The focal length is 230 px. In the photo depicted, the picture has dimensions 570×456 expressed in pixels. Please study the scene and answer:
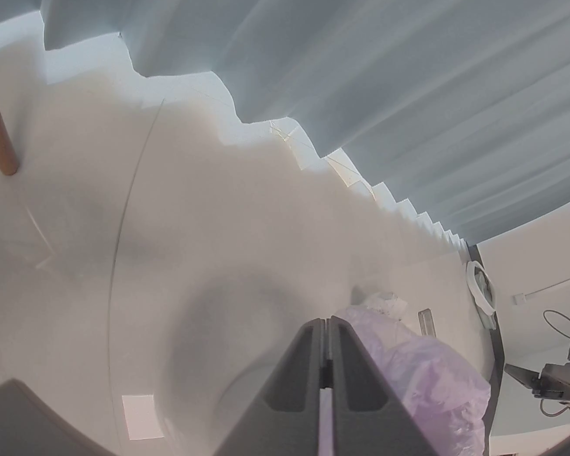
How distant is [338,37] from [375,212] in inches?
21.16

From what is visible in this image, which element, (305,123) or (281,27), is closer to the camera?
(281,27)

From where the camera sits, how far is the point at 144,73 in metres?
0.29

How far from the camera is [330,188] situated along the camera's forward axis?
1.892ft

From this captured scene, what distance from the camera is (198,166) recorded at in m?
0.36

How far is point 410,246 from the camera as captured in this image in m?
0.79

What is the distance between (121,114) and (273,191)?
299 millimetres

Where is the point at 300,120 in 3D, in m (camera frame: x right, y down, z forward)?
(0.029, -0.240, 0.474)

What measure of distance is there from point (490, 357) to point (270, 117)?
2.13m

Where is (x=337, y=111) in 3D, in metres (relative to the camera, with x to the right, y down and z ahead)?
(0.103, -0.242, 0.423)

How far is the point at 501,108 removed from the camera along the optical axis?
33.7 cm

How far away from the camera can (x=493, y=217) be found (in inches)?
40.95

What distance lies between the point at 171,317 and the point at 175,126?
29.3 centimetres

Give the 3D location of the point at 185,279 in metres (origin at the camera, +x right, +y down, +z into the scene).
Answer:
(-0.131, 0.067, 0.289)

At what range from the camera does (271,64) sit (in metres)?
0.30

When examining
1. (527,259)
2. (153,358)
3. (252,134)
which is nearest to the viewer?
(153,358)

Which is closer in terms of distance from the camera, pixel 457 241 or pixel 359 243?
pixel 359 243

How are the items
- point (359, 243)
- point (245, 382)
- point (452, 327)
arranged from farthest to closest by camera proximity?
point (452, 327) → point (359, 243) → point (245, 382)

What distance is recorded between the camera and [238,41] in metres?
0.31

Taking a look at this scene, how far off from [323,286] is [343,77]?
414mm

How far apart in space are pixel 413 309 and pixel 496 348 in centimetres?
161.1

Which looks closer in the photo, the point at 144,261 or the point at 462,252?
the point at 144,261

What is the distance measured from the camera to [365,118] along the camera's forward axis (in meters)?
0.40
